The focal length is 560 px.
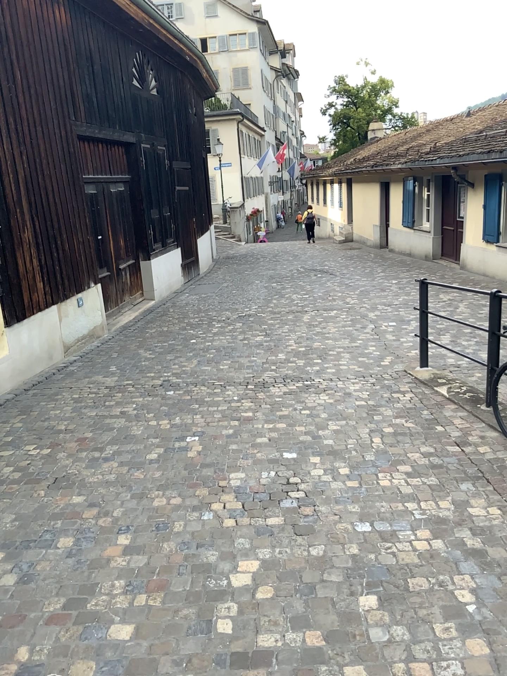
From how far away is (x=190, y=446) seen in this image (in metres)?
4.23

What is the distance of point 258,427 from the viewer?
453 cm

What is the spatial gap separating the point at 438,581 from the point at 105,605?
58.3 inches

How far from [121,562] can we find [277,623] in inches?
35.7

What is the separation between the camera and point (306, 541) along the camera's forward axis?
114 inches

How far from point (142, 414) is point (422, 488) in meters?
2.57

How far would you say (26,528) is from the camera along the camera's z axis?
3.19 m

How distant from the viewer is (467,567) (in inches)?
102

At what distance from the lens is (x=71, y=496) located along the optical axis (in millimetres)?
3539

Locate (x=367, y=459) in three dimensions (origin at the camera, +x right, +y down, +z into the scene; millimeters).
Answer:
(782, 878, 3836)

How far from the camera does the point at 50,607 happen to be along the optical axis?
2.48 meters

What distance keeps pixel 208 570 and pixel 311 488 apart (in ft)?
3.23

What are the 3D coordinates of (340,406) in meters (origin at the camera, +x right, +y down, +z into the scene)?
(0.77, 0.66, 4.90)

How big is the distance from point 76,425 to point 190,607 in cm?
272

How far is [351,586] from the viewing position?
251cm

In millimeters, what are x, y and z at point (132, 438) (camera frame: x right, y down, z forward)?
(-952, 853, 4453)

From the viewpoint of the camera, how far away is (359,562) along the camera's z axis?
8.82ft
